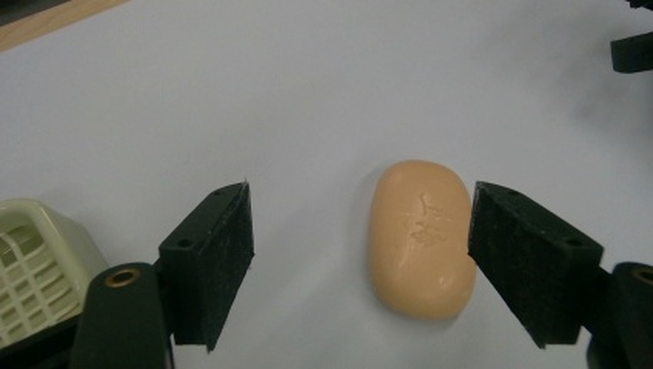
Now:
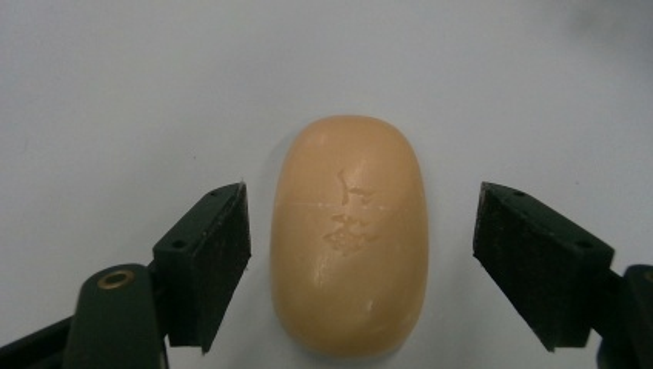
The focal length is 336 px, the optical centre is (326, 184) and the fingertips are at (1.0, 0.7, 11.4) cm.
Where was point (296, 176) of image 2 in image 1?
[389, 194]
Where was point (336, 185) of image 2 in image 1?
[418, 202]
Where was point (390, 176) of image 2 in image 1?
[453, 199]
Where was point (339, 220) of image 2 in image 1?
[421, 224]
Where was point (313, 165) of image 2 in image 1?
[401, 188]
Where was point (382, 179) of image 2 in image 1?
[448, 201]
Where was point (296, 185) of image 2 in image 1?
[390, 200]
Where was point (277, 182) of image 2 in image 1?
[372, 198]
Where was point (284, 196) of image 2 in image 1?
[379, 207]
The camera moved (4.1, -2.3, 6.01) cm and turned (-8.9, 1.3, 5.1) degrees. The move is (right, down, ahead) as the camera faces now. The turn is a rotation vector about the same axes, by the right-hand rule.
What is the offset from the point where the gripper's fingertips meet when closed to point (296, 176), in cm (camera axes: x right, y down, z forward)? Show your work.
Same point in image 1: (389, 194)
Lens distortion: small
Without the rotation = (389, 194) rotated by (8.9, -1.3, -5.1) degrees = (380, 136)
Shift in x = 380 − 296 = 84 px
Pixels from centre = 380 − 326 = 54 px
Depth = (focal length × move right − pixels from centre × move ahead) / shift = (336 × 4.1 − 54 × 6.01) / 84 = (1377.6 − 324.54) / 84 = 1053.06 / 84 = 12.5 cm
Right of the camera = (x − centre x) × depth / focal length = (296 − 326) × 12.5 / 336 = -1.1 cm
Down from the camera = (y − centre y) × depth / focal length = (176 − 184) × 12.5 / 336 = -0.3 cm
From the fingertips = (right, down, depth) − fingertips = (-1.1, -0.3, 12.5) − (1.0, 0.7, 11.4) = (-2.1, -1.0, 1.1) cm
If I closed now, would that point be between the fingertips? no
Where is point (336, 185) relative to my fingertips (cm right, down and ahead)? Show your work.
Same point in image 1: (418, 202)
Lens distortion: small
Without the rotation = (418, 202) rotated by (8.9, -1.3, -5.1) degrees = (409, 142)
Shift in x = 409 − 336 = 73 px
Pixels from centre = 409 − 326 = 83 px
Depth = (focal length × move right − pixels from centre × move ahead) / shift = (336 × 4.1 − 83 × 6.01) / 73 = (1377.6 − 498.83) / 73 = 878.77 / 73 = 12.0 cm
Right of the camera = (x − centre x) × depth / focal length = (336 − 326) × 12.0 / 336 = 0.4 cm
Down from the camera = (y − centre y) × depth / focal length = (185 − 184) × 12.0 / 336 = 0.0 cm
From the fingertips = (right, down, depth) − fingertips = (0.4, 0.0, 12.0) − (1.0, 0.7, 11.4) = (-0.6, -0.7, 0.6) cm
If I closed now, would that point be between the fingertips? maybe
